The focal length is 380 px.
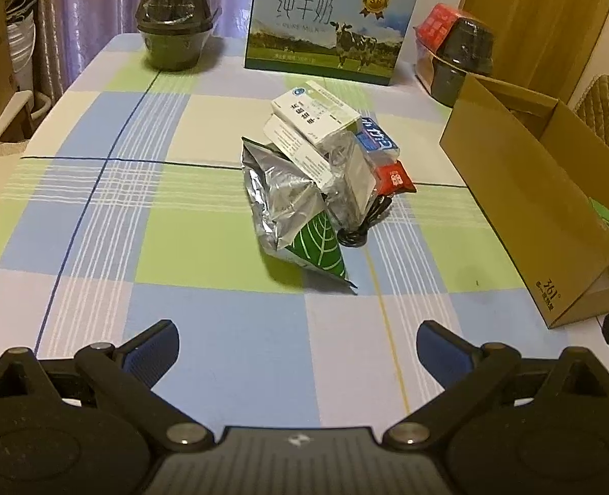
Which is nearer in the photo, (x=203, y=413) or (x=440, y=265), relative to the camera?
(x=203, y=413)

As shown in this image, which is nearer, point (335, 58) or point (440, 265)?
point (440, 265)

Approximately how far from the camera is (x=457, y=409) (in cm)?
6.8

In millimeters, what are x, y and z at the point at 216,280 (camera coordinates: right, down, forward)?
(-74, 28, 316)

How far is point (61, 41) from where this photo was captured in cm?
118.4

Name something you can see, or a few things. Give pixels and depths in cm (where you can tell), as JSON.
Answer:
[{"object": "foil bag", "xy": [286, 198], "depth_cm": 34.3}, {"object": "desk", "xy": [51, 224], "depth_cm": 31.6}, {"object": "red packet", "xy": [395, 178], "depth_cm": 43.6}, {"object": "milk case", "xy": [331, 22], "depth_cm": 54.9}, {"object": "black cable", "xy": [356, 237]}]

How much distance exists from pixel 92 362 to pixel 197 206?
0.988 ft

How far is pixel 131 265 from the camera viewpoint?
307mm

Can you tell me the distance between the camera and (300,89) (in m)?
0.492

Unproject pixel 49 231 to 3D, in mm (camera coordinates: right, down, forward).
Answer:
(-247, -13, 310)

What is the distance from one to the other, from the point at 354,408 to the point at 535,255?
25.9cm

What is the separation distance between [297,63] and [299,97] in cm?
16.5

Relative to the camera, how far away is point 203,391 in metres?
0.249

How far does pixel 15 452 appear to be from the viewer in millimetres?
44

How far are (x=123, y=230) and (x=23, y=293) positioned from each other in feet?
0.376

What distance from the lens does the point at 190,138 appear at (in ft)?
1.454

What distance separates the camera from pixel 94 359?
0.277ft

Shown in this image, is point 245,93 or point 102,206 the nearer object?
point 102,206
